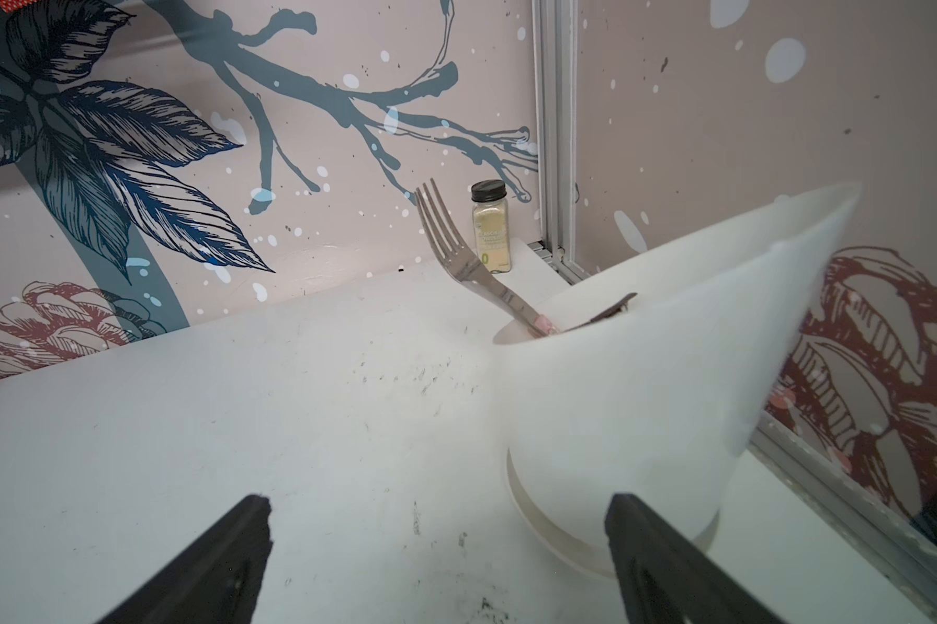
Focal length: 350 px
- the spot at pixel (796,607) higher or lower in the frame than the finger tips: Lower.
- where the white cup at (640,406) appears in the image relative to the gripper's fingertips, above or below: Above.
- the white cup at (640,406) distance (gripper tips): 80 mm.
